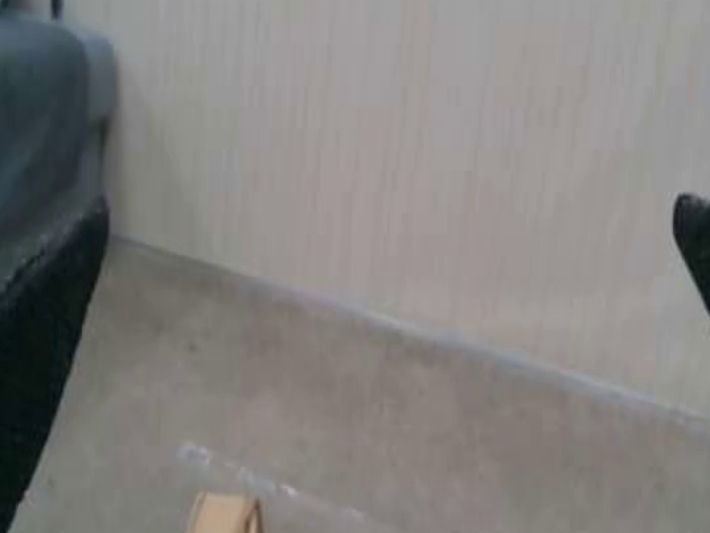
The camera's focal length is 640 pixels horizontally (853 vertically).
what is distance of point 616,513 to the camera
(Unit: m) 0.833 m.
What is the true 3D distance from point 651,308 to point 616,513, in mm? 310 mm.
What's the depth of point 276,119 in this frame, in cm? 113.2 cm.
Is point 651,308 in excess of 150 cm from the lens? No.
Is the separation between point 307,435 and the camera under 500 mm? No.
